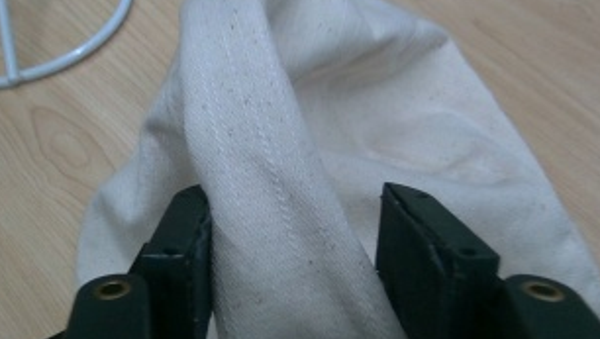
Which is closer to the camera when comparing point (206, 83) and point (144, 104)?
point (206, 83)

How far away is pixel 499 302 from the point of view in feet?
0.229

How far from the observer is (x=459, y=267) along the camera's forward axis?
0.072m

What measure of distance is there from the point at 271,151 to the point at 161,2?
0.633 ft

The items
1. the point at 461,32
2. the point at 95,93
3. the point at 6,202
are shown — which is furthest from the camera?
the point at 461,32

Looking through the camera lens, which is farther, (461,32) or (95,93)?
(461,32)

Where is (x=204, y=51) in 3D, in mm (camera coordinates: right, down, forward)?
(-22, -27, 99)

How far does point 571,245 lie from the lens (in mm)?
189

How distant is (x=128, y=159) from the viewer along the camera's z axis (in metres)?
0.191

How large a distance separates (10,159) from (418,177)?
0.186m

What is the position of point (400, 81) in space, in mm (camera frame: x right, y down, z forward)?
(49, -43, 216)

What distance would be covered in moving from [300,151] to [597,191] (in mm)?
189

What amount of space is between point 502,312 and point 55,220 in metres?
0.173

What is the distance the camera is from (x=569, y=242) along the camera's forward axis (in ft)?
0.622

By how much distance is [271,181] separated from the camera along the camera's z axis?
9.1 cm

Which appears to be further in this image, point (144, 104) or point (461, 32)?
point (461, 32)

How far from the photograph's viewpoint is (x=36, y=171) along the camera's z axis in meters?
0.184

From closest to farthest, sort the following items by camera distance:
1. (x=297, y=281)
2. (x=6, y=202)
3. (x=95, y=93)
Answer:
(x=297, y=281)
(x=6, y=202)
(x=95, y=93)

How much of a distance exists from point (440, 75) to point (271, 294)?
170 mm

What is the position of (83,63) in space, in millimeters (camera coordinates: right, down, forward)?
(-114, -56, 216)

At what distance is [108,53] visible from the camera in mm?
222

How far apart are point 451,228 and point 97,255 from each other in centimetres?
13.8

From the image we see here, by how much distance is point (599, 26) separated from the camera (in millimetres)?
277
